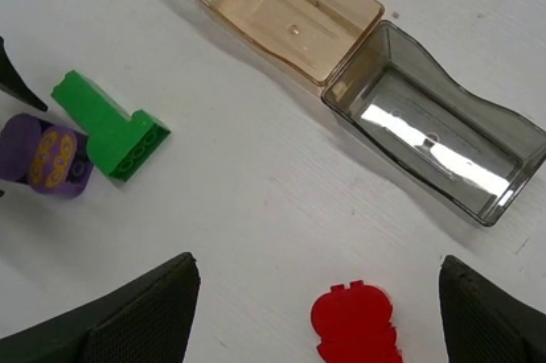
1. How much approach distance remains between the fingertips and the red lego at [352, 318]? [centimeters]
10.5 cm.
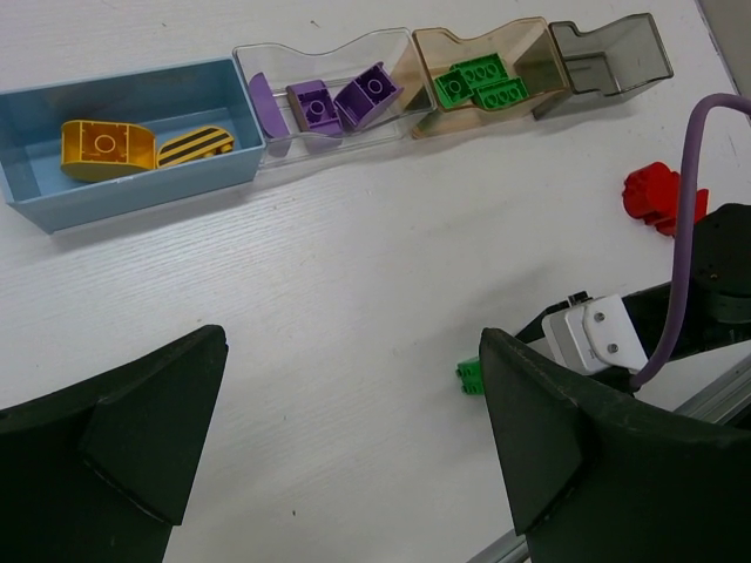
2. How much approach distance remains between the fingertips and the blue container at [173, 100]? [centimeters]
26.1 cm.
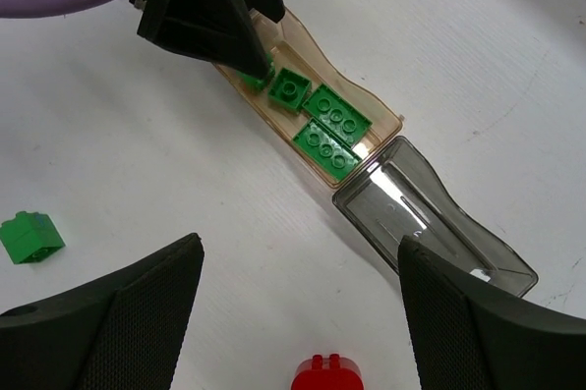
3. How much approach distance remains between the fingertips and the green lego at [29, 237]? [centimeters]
11.6 cm.
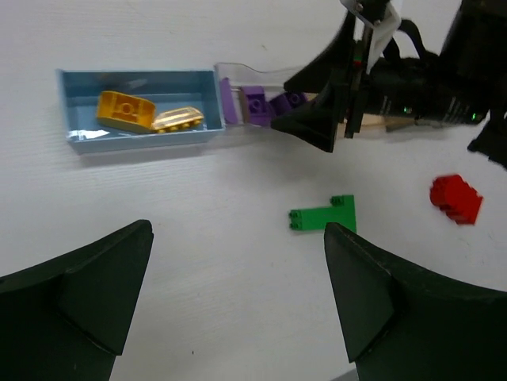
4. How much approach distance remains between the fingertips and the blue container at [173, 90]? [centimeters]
27.9 cm.
